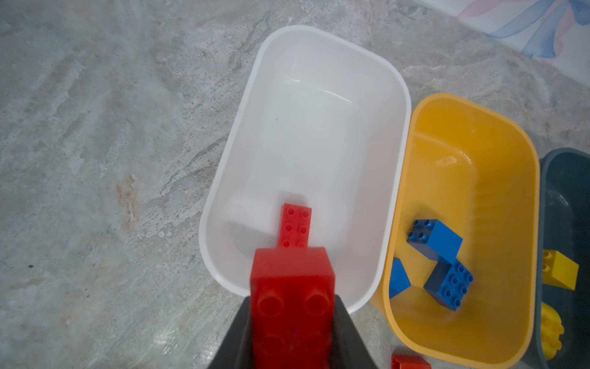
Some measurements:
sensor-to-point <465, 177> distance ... 11.3 inches
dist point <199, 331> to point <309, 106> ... 10.5 inches
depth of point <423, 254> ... 10.2 inches
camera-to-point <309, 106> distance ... 10.3 inches
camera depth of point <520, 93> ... 13.0 inches
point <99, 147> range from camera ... 8.7 inches
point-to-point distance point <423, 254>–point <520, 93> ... 12.1 inches
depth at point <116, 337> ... 7.9 inches
